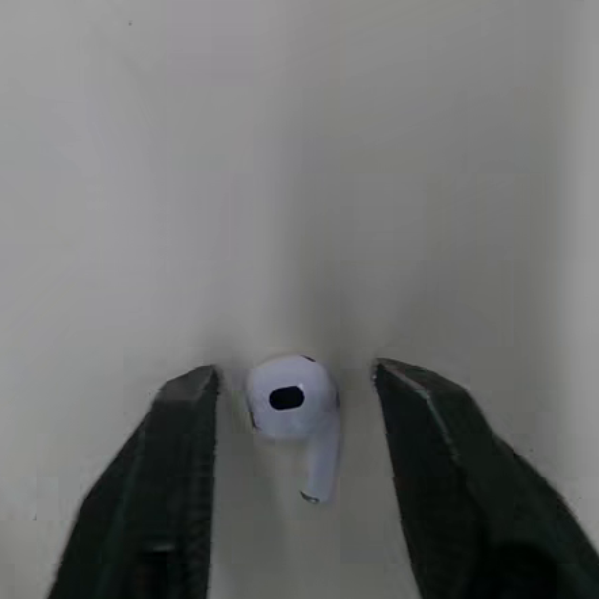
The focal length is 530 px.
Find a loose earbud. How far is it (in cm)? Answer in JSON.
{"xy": [290, 404], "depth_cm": 10.0}
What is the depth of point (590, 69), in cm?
8.9
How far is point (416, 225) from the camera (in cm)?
9.5
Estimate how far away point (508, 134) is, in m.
0.091
